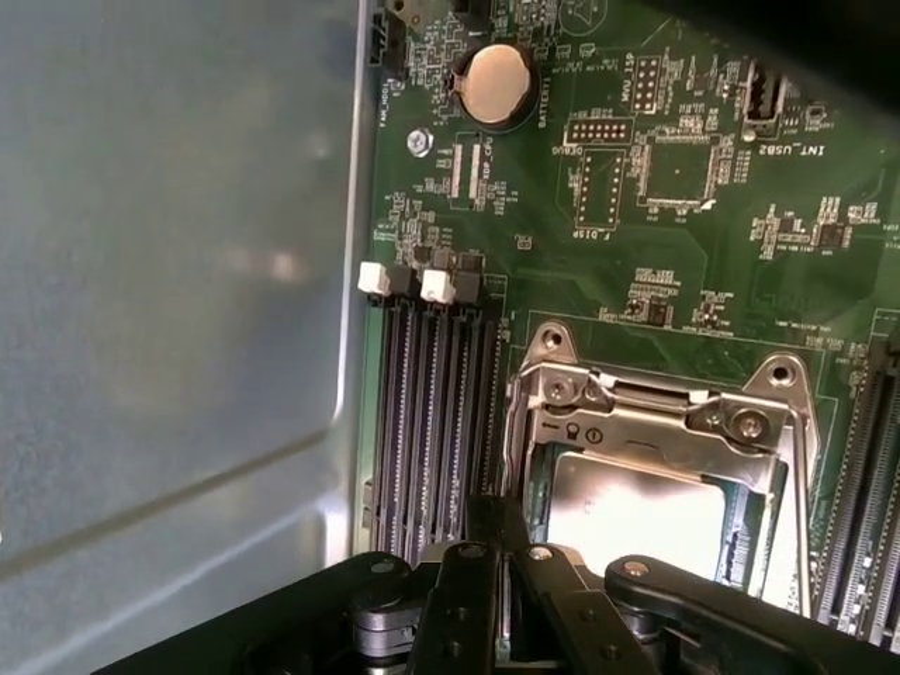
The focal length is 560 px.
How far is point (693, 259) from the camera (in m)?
0.14
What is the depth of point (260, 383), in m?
0.15
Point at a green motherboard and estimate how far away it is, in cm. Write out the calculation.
Location: (698, 242)
Endpoints: (573, 339), (745, 55)
Span in pixels = √((745 − 573)² + (339 − 55)²) = 332 px
Real span ≈ 7.7 cm
Depth = focal length × real span / span in pixels = 560 × 7.7 / 332 = 13.0 cm
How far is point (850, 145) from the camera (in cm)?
11.9
